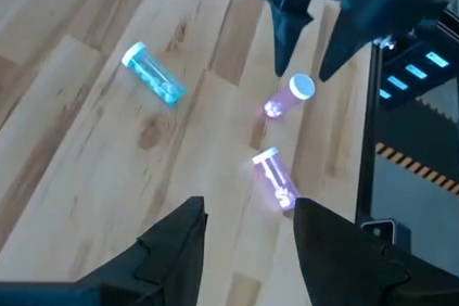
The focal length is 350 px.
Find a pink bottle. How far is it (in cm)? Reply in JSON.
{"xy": [300, 91], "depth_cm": 34.7}
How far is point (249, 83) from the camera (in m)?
0.399
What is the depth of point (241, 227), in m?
0.335
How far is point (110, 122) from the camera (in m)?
0.314
